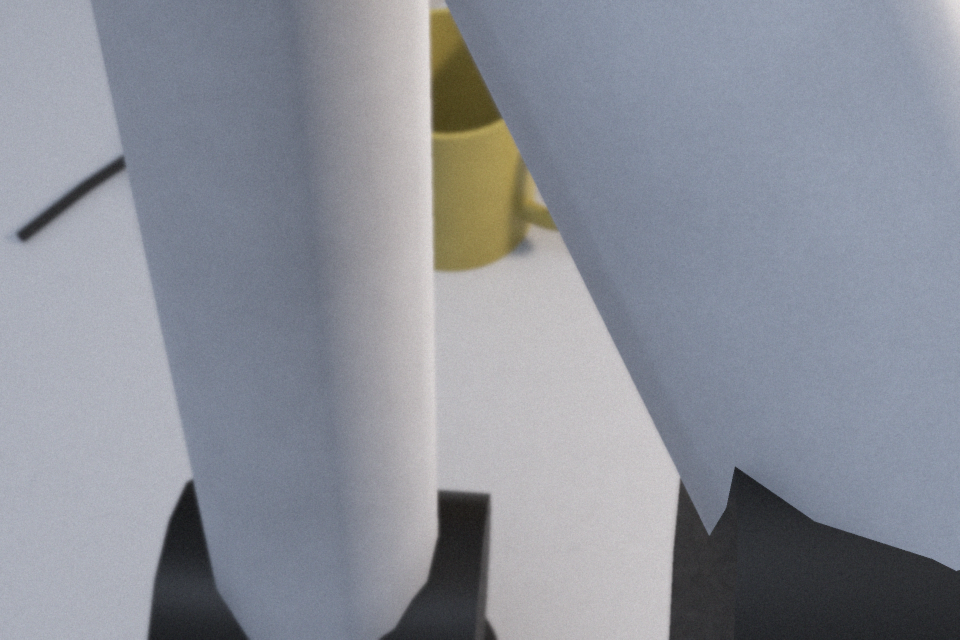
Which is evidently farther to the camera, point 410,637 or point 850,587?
point 410,637

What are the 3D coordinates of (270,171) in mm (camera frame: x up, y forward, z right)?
(29, 258, -40)

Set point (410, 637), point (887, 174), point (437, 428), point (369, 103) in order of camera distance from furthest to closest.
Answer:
point (437, 428), point (410, 637), point (369, 103), point (887, 174)

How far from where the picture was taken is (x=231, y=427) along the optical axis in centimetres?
31.4

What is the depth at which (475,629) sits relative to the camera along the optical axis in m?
0.379

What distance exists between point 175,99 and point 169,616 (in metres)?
0.186

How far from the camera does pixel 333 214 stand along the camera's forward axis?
27.0 centimetres

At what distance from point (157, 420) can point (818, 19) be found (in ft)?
1.514

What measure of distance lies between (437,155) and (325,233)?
292mm

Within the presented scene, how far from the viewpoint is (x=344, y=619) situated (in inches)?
14.37

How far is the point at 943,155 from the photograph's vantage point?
16.8cm

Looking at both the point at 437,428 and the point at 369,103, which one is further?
the point at 437,428

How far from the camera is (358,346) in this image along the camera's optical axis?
0.298 m

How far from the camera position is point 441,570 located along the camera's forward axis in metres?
0.386

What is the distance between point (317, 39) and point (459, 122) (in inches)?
16.26

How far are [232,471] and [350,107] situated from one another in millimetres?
111

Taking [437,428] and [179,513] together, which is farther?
[437,428]

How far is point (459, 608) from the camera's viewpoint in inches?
14.97

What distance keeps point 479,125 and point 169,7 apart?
1.378 feet

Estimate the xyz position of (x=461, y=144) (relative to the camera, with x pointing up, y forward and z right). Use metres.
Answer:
(0.072, 0.554, -0.008)

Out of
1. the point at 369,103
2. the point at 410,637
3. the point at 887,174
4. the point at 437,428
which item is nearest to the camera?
the point at 887,174

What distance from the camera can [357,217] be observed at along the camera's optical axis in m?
0.273

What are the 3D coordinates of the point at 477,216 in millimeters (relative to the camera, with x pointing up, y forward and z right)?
(46, 594, -1)
